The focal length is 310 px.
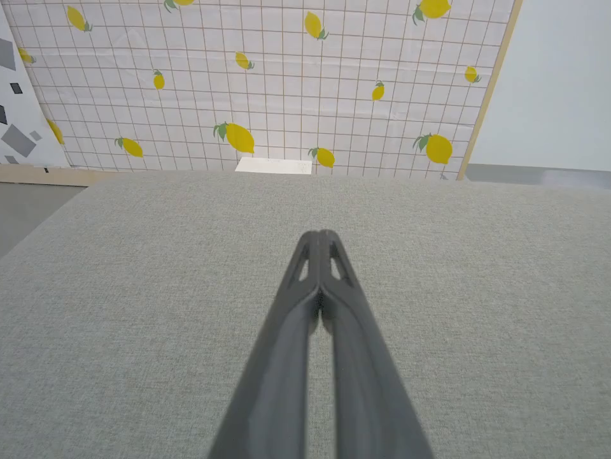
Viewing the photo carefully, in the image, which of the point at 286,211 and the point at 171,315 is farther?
the point at 286,211

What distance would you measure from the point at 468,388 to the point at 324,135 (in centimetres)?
80.1

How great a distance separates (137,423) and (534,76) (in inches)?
49.33

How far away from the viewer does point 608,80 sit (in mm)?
915

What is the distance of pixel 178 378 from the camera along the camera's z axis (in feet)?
0.682

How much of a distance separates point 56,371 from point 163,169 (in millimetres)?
903

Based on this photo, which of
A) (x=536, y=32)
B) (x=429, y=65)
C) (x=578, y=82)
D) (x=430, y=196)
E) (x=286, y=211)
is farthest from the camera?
(x=578, y=82)

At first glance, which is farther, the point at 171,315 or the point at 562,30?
the point at 562,30

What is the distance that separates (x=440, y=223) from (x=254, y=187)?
0.233 metres

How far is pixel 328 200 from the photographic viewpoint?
38.1 cm

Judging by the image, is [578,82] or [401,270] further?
[578,82]

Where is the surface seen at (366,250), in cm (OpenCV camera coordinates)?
(6.0, 2.0, 30.4)

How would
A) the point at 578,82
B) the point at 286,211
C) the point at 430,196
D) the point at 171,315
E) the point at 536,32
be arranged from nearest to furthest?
the point at 171,315 < the point at 286,211 < the point at 430,196 < the point at 536,32 < the point at 578,82

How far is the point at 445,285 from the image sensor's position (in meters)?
0.270

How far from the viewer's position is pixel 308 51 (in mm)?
767

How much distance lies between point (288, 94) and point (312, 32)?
0.536 ft

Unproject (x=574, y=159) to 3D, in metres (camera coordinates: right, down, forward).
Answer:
(0.986, -0.258, 1.088)

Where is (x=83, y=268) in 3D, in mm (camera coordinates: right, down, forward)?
(-209, 37, 289)

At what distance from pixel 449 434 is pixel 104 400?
215 millimetres

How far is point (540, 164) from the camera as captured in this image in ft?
3.629

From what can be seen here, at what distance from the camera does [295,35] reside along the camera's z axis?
0.745 meters

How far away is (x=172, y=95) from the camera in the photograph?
0.851 metres

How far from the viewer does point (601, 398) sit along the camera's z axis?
19.8cm
